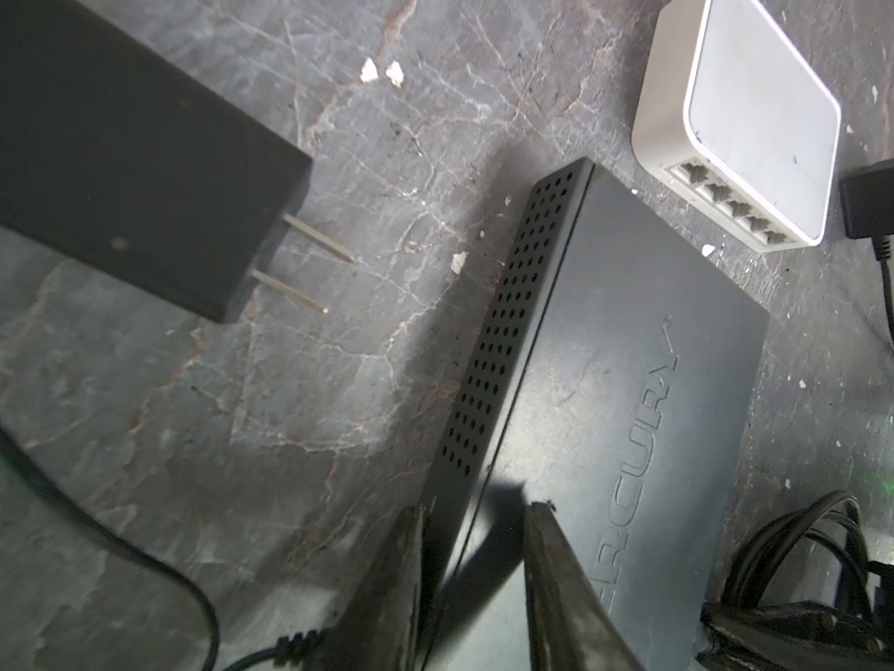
gripper cam: up or down to line up with the power adapter at pixel (887, 194)? Return JSON.
=> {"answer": "up"}
In a straight line, how far is the white box at pixel (738, 113) from the fingertips? I need it in metres. Return JSON.
=> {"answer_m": 0.165}
The gripper needs to line up with the power adapter at pixel (887, 194); what side-to-side move does that take? I need it in metres. Return JSON. Use signs: + is right.
=> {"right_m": 0.232}
If we only count the gripper's forward direction, how far is the power adapter at pixel (887, 194) from the fingertips? I need it in metres. Return JSON.
=> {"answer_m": 0.150}
